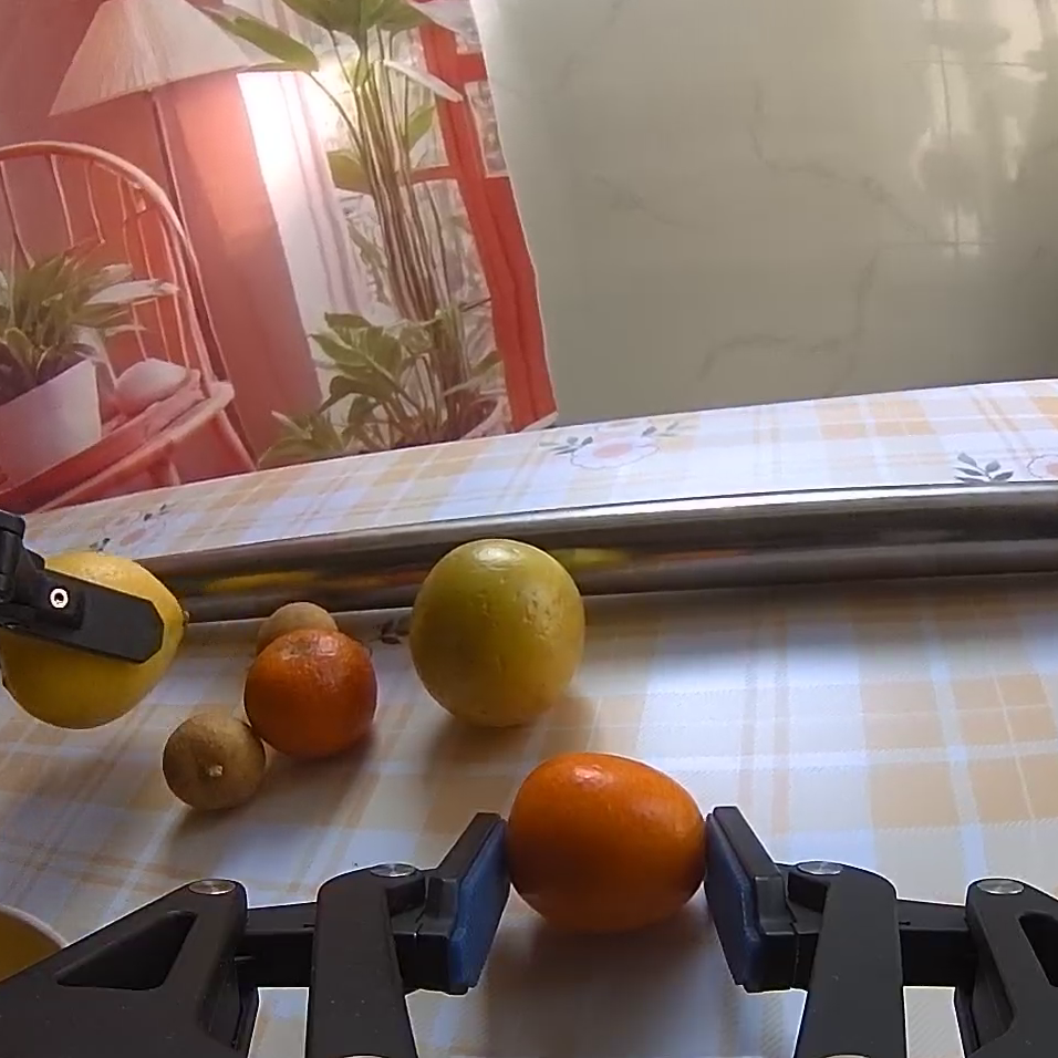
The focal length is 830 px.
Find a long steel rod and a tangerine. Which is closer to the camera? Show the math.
Long steel rod: pixel (844, 533), depth ≈ 22.5 cm
Tangerine: pixel (604, 843), depth ≈ 12.5 cm
Comparison: 12.5 < 22.5
Closer: tangerine
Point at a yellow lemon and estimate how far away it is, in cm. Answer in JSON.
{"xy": [70, 688], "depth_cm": 19.3}
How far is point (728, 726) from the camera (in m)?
0.202
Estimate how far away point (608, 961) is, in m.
0.154
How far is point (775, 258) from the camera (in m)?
1.156
